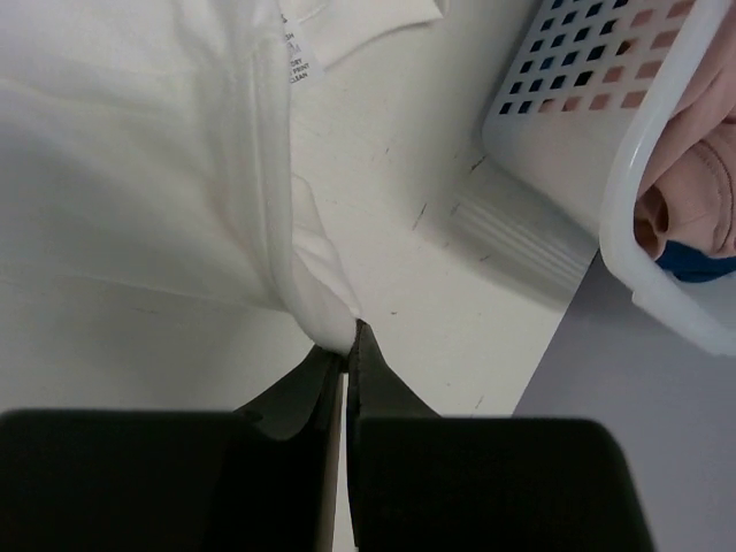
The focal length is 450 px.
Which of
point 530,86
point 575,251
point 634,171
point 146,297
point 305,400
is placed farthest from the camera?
point 575,251

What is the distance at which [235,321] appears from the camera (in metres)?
0.198

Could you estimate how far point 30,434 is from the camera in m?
0.033

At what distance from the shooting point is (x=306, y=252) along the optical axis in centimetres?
19.2

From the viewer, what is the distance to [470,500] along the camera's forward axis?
0.099 ft

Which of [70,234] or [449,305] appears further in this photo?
[449,305]

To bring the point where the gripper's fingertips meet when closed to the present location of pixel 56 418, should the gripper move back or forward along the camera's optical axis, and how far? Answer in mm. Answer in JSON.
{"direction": "back", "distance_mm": 116}

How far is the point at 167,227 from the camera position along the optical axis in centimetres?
16.5

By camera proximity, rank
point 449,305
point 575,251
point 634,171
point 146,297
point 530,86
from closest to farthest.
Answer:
1. point 634,171
2. point 146,297
3. point 530,86
4. point 449,305
5. point 575,251

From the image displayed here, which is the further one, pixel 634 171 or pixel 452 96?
pixel 452 96

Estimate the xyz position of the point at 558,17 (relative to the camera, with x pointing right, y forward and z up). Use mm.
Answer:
(85, 200, 119)

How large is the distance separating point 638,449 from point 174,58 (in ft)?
1.290

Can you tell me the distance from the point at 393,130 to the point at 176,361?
0.140m

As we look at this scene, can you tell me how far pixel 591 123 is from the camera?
0.527 ft

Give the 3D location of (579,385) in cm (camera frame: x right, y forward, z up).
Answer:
(18.0, 38.2, -8.8)

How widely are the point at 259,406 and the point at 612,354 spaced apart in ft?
1.207

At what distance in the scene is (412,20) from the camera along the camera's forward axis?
0.189m

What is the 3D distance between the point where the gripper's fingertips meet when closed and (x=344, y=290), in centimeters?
7.0

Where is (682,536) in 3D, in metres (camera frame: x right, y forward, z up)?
(0.222, 0.315, -0.179)

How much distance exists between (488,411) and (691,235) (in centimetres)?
21.1

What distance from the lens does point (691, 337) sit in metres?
0.223

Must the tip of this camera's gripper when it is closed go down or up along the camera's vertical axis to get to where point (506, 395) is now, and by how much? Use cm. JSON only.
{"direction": "down", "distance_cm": 7.2}

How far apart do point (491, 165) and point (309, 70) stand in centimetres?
11.9

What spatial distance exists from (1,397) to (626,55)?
9.89 inches

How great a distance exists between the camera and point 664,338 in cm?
34.8

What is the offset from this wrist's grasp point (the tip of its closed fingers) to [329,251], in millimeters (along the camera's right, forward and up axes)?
(-12, 59, 31)

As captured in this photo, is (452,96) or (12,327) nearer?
(12,327)
